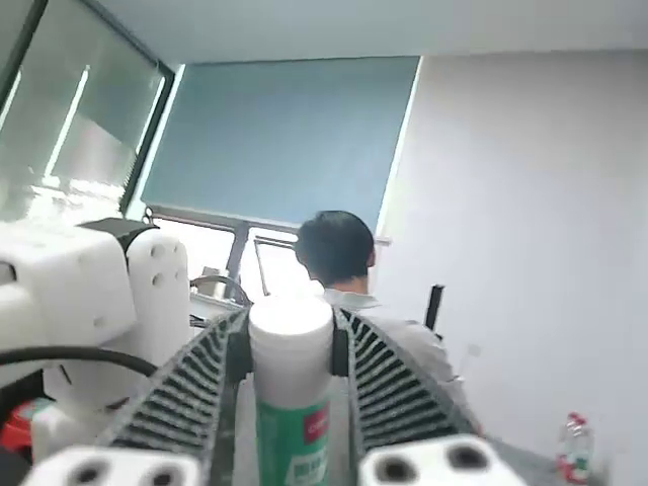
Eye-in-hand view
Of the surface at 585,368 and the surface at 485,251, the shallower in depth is the surface at 585,368.
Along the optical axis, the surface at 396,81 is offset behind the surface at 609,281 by 2.0 ft.
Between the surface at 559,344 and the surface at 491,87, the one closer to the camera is the surface at 559,344.
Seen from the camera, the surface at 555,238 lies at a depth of 5.8 ft.
